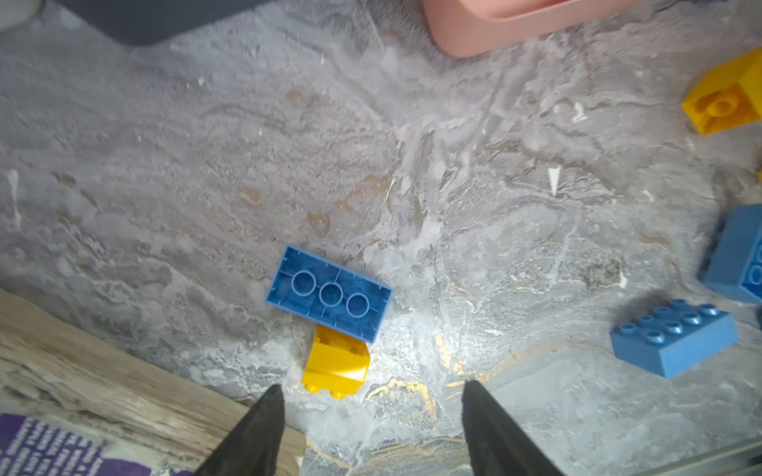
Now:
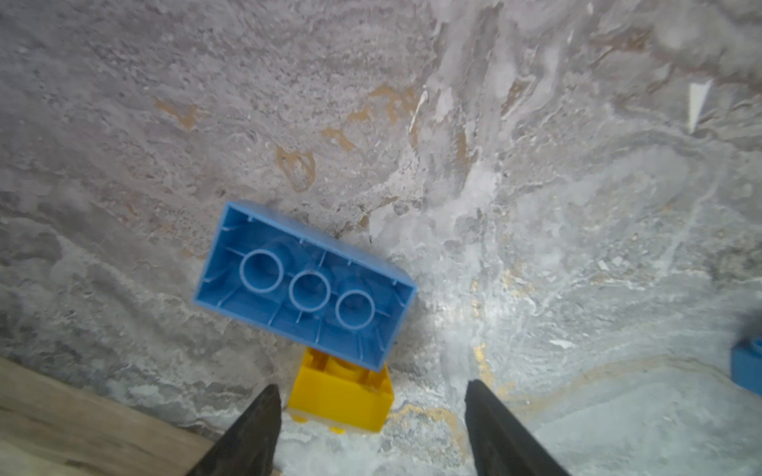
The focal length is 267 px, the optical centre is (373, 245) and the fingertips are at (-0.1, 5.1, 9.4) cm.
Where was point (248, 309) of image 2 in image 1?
[294, 307]
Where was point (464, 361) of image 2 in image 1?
[429, 346]
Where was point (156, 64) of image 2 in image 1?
[240, 168]
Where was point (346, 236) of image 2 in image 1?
[349, 263]
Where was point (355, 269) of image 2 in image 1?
[356, 283]
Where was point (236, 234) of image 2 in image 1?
[287, 263]
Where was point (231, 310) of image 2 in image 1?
[286, 307]
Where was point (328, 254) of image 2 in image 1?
[341, 272]
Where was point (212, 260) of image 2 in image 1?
[276, 277]
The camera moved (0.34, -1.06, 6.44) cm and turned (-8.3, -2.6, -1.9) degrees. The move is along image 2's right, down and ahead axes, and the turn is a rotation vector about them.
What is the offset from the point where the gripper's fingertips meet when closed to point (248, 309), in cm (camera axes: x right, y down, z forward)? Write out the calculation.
Match in image 1: (294, 307)
Lens distortion: small
Corrected for the turn = (294, 307) rotated by (8.3, 2.6, 1.9) degrees = (307, 264)
Disparity in x = 307 - 248 = 59 px
Pixels from centre = 307 - 373 = -66 px
Depth = (focal length × move right - pixels from centre × move ahead) / disparity = (267 × 0.34 - (-66) × 6.44) / 59 = (90.78 - (-425.04)) / 59 = 515.82 / 59 = 8.7 cm
Right of the camera = (x - centre x) × depth / focal length = (248 - 373) × 8.7 / 267 = -4.1 cm
Down from the camera = (y - centre y) × depth / focal length = (309 - 245) × 8.7 / 267 = 2.1 cm
Offset = (right, down, depth) - fingertips = (-4.1, 2.1, 8.7) - (-0.1, 5.1, 9.4) = (-4.0, -3.0, -0.7) cm
Between the fingers? no
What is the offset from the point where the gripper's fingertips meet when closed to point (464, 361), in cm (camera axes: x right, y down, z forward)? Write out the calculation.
Match in image 1: (429, 346)
Lens distortion: small
Corrected for the turn = (429, 346) rotated by (8.3, 2.6, 1.9) degrees = (436, 306)
Disparity in y = 306 - 361 = -55 px
Pixels from centre = 306 - 245 = 61 px
Depth = (focal length × move down - pixels from centre × move ahead) / disparity = (267 × (-1.06) - 61 × 6.44) / (-55) = (-283.02 - 392.84) / (-55) = -675.86 / (-55) = 12.3 cm
Right of the camera ≈ 4.2 cm
Down from the camera ≈ 5.0 cm
Offset = (right, down, depth) - fingertips = (4.2, 5.0, 12.3) - (-0.1, 5.1, 9.4) = (4.3, -0.1, 2.9) cm
Between the fingers? no
